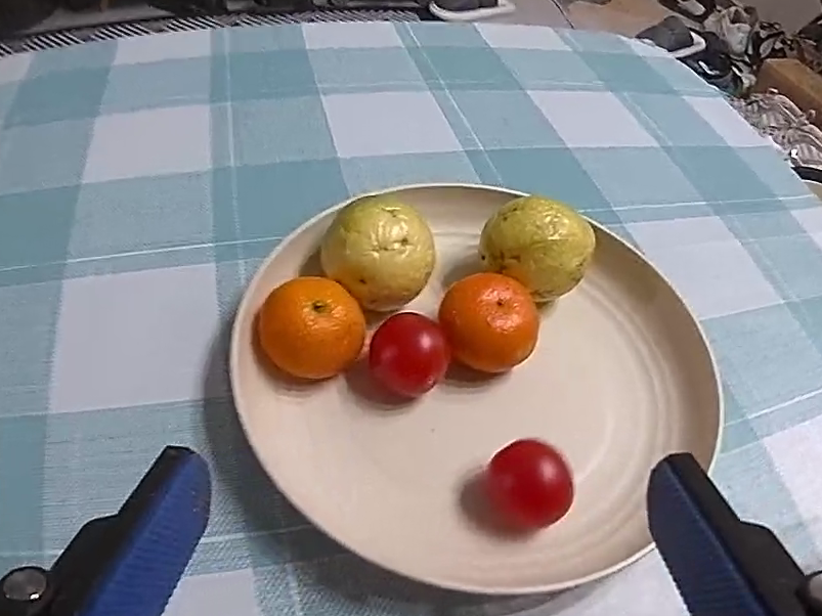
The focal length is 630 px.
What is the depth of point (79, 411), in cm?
22.1
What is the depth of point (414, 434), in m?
0.24
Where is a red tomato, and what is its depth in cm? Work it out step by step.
Pixel: (407, 347)
Edges: (380, 325), (437, 382)
Size in pixels = √((437 - 380)² + (382 - 325)²) = 81 px
Real size ≈ 3.0 cm
Depth = focal length · real size / size in pixels = 630 · 3.0 / 81 = 23.3 cm
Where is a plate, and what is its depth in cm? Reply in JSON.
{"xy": [618, 384], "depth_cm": 26.5}
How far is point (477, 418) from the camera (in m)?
0.25
